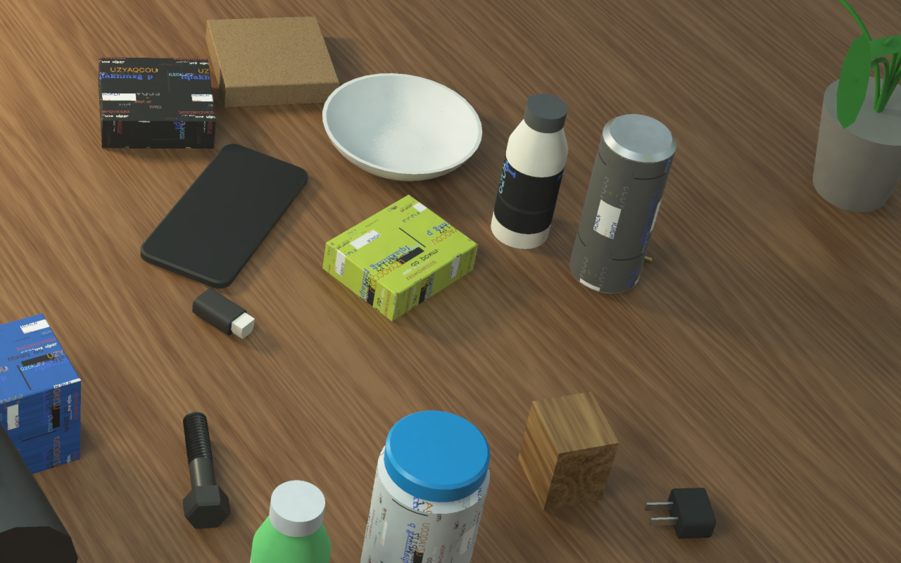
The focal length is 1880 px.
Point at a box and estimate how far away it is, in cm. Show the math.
Location: (400, 257)
Edge pixels: (349, 288), (449, 224)
Size in pixels = √((449 - 349)² + (288 - 224)²) = 119 px
Real size ≈ 9.1 cm
Depth = focal length · real size / size in pixels = 1880 · 9.1 / 119 = 143.8 cm
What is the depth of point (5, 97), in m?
1.462
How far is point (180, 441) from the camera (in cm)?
122.9
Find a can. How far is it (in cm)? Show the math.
Location: (622, 203)
Edge pixels: (600, 292), (645, 116)
Size in pixels = √((645 - 600)² + (292 - 116)²) = 182 px
Real size ≈ 13.9 cm
Depth = focal length · real size / size in pixels = 1880 · 13.9 / 182 = 143.6 cm
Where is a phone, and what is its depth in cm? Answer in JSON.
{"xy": [224, 216], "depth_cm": 138.5}
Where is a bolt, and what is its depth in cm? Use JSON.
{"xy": [205, 490], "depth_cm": 117.0}
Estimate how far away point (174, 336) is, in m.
1.298
